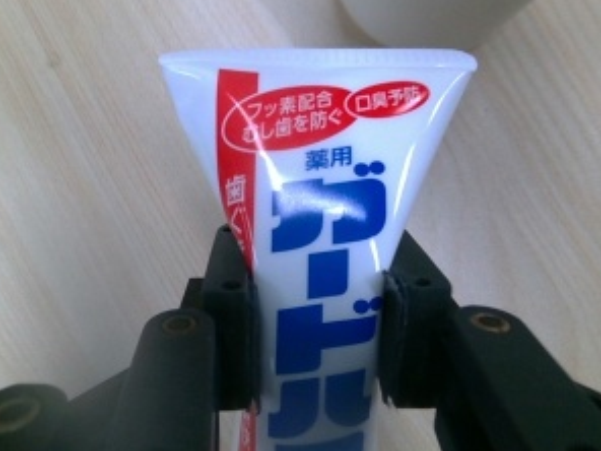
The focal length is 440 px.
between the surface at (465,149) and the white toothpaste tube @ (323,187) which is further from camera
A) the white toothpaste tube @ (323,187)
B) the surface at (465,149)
B) the surface at (465,149)
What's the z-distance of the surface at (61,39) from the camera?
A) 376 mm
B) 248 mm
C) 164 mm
C) 164 mm
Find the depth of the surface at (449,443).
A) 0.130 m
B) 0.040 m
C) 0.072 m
C) 0.072 m
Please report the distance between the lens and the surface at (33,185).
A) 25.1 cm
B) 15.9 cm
B) 15.9 cm
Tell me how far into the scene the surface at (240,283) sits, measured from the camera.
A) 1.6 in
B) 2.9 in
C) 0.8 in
B) 2.9 in
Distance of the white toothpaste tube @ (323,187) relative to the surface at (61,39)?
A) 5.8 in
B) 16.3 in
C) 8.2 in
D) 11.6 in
A) 5.8 in
